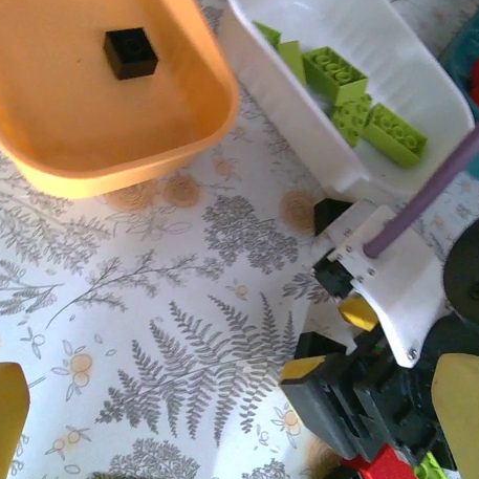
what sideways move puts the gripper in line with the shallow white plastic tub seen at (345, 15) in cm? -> Right by 12 centimetres.
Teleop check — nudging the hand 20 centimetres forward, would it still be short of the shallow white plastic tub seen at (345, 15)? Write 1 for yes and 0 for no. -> 1
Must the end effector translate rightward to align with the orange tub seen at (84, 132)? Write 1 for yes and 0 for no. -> 0
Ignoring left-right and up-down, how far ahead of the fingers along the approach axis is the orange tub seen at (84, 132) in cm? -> 24 centimetres.
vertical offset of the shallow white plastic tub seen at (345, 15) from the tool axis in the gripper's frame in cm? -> Up by 9 centimetres.
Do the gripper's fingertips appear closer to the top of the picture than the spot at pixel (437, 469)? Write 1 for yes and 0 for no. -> 1.
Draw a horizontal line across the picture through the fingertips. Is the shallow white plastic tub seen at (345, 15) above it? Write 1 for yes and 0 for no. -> 1.
